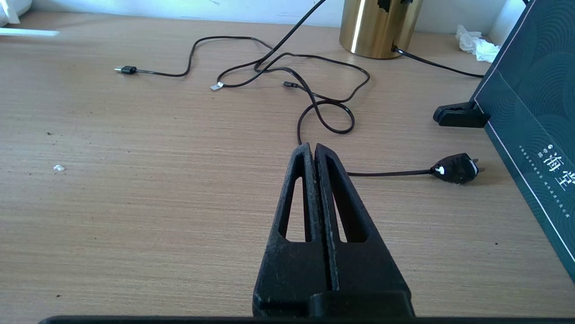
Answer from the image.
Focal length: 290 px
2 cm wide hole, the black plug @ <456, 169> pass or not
No
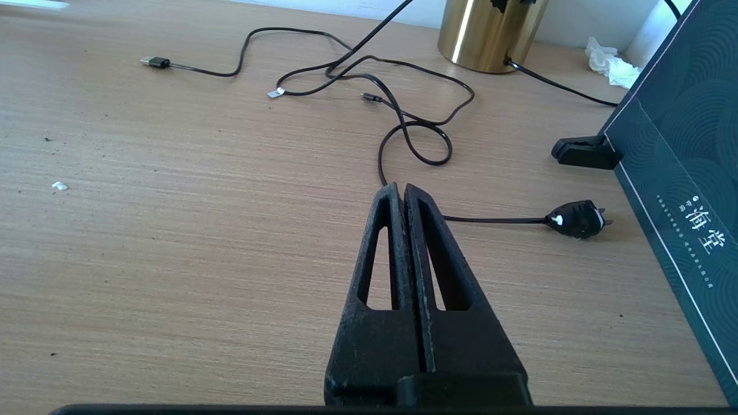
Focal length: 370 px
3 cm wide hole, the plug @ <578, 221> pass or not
No
